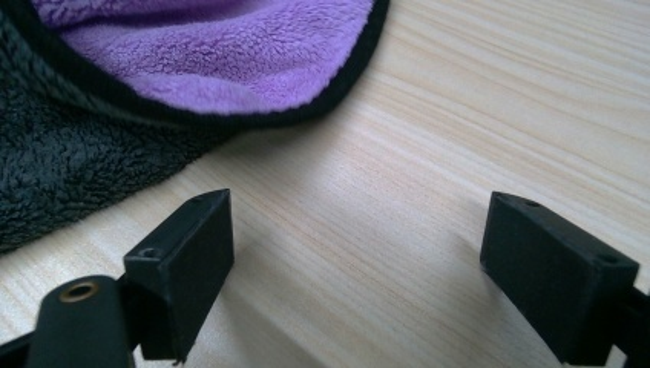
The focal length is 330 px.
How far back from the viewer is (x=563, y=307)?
0.220ft

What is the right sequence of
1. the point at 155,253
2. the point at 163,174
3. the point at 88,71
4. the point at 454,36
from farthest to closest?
the point at 454,36
the point at 163,174
the point at 88,71
the point at 155,253

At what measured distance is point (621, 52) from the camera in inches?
5.83

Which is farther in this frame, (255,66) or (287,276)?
(255,66)

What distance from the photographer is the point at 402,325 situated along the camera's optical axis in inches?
4.22

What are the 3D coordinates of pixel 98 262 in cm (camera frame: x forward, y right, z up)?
(12.1, -8.2, -2.9)

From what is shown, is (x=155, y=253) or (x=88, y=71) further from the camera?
(x=88, y=71)

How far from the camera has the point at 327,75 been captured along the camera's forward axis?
0.14 metres

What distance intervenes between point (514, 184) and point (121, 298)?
0.403ft

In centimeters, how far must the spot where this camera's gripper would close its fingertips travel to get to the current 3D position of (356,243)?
1.6

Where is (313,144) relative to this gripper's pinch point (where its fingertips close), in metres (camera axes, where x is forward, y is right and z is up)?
(0.023, -0.013, 0.022)

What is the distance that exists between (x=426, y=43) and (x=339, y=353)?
0.436ft

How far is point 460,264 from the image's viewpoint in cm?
11.4

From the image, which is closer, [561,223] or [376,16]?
[561,223]

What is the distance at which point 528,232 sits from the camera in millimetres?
76

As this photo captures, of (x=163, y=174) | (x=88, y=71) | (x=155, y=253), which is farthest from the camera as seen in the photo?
(x=163, y=174)

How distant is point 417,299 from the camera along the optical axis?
111 mm

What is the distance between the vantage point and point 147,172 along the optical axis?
129 millimetres

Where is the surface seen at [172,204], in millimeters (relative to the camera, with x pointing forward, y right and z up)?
(129, -59, -8)

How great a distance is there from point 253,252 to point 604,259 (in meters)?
0.10

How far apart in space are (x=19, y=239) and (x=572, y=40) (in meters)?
0.24

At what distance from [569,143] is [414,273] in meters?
0.08

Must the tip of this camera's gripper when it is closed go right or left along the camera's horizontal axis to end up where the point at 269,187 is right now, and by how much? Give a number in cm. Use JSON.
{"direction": "left", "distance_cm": 3.0}

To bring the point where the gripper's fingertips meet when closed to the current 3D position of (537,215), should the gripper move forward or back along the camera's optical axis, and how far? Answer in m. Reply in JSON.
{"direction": "back", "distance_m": 0.036}

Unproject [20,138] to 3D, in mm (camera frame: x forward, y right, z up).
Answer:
(123, -113, 17)

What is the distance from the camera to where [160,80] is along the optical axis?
0.13m

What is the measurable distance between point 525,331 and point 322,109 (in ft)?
0.34
